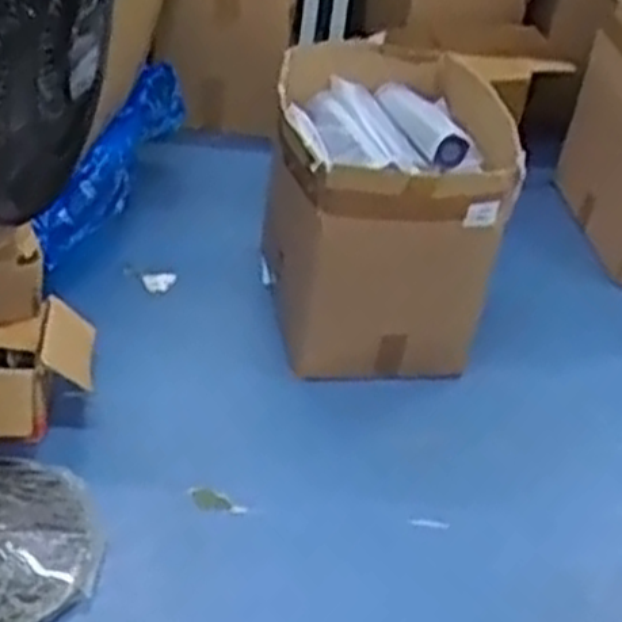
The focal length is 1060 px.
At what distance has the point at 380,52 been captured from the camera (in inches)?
95.37

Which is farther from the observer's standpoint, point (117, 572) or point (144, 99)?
point (144, 99)

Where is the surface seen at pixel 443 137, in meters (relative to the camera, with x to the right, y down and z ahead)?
(0.282, -0.371, 2.319)

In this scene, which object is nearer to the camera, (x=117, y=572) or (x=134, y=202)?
(x=117, y=572)

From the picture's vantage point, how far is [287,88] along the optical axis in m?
2.371

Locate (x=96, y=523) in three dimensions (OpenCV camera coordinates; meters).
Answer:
(-0.392, 0.390, 1.918)

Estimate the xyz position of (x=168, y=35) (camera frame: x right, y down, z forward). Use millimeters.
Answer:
(-379, -730, 2821)

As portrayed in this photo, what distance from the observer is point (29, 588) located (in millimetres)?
1764

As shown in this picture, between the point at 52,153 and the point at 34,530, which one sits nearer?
the point at 52,153

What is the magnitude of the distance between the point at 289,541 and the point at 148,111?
3.952 feet

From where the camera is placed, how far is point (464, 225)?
2.100 m

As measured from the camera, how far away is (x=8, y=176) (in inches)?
45.30

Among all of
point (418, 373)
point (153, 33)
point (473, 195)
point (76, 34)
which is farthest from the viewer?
point (153, 33)

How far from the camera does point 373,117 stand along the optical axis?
8.077ft

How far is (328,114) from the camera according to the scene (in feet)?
8.125

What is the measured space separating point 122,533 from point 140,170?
1011 mm

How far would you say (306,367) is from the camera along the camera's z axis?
7.858 feet

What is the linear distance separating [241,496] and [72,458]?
43.0cm

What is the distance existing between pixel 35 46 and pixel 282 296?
1340 mm

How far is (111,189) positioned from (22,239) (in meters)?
0.581

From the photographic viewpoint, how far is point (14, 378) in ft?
6.416

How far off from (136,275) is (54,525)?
2.749ft

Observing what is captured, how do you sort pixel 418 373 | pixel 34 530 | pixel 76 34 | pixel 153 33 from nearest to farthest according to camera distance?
pixel 76 34 → pixel 34 530 → pixel 418 373 → pixel 153 33
